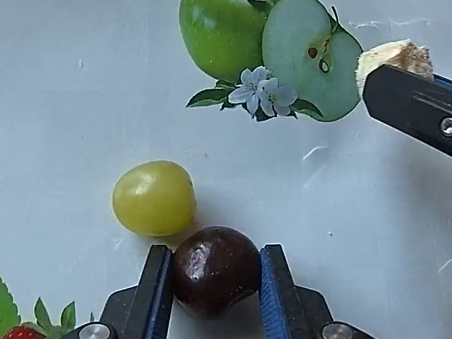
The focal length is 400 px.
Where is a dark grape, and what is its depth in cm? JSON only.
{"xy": [215, 281], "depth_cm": 11.1}
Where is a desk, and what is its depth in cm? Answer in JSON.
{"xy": [38, 52], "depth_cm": 13.4}
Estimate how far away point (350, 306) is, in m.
0.14
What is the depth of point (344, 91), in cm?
17.1
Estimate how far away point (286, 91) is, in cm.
16.1
